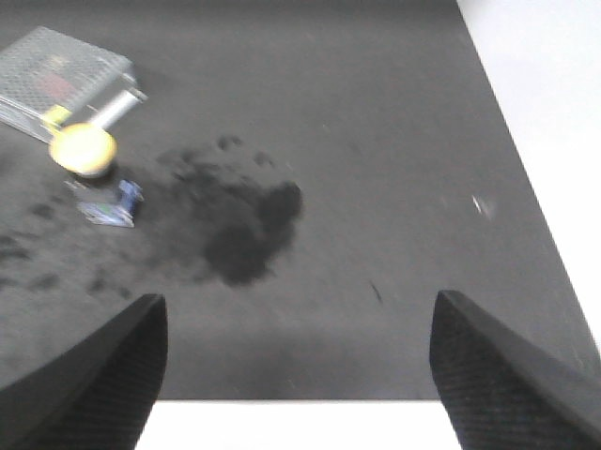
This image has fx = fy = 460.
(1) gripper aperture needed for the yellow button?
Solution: approx. 0.041 m
